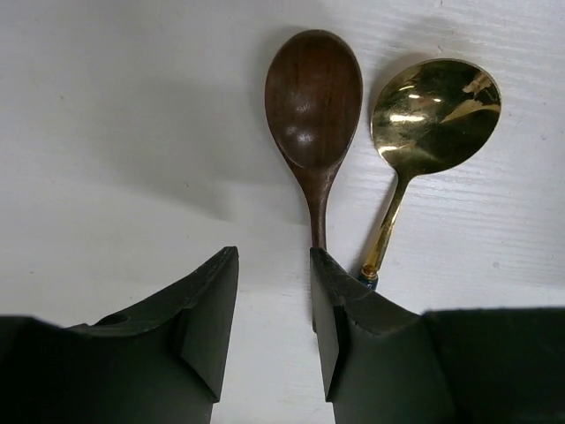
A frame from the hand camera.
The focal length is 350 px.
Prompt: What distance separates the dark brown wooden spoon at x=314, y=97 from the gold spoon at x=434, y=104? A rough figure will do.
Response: 4 centimetres

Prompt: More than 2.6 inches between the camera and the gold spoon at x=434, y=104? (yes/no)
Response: Yes

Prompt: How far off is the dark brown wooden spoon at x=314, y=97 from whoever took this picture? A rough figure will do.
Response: 11 centimetres

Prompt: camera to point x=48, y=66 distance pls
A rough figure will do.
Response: 12 centimetres

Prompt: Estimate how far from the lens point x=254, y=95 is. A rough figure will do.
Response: 12 centimetres

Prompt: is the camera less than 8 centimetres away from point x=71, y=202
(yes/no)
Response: No

